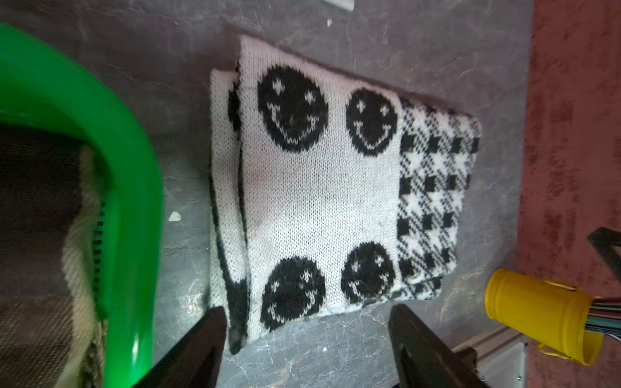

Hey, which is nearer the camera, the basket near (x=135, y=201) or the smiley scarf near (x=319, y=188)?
The basket
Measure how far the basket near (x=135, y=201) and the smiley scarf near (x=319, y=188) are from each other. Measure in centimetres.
Approx. 13.0 cm
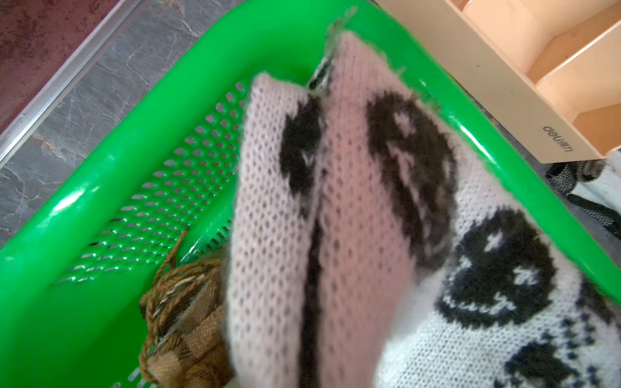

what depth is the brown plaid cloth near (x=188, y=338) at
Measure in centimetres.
Approx. 13.5 cm
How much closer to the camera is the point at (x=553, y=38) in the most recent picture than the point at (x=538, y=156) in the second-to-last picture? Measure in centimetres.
28.9 cm
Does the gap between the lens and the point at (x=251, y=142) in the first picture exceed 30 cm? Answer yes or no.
No
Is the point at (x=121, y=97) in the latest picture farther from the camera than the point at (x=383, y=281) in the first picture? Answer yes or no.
No
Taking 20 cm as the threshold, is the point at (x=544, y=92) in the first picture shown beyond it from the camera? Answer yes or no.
Yes
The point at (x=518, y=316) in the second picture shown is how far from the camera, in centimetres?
Approx. 11.3 cm
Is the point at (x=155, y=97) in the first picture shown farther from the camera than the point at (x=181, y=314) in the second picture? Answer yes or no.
Yes
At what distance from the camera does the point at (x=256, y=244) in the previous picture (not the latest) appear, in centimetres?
Approx. 16.2 cm
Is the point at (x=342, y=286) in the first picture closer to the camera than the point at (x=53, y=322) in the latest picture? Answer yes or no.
No
